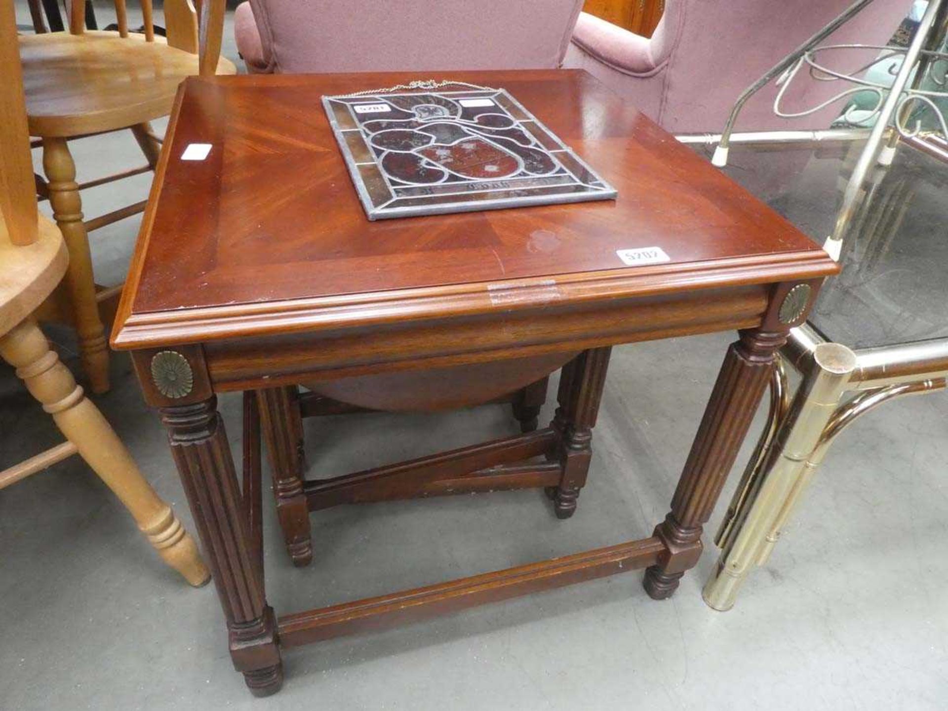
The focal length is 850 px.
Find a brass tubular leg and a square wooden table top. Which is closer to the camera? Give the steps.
Brass tubular leg: pixel (781, 468), depth ≈ 93.8 cm
Square wooden table top: pixel (448, 263), depth ≈ 70.8 cm
Comparison: 70.8 < 93.8
Closer: square wooden table top
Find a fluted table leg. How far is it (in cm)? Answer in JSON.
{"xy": [713, 455], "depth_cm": 95.0}
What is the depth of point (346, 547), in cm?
117.9
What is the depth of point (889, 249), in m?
1.143
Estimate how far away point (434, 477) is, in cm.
110.5
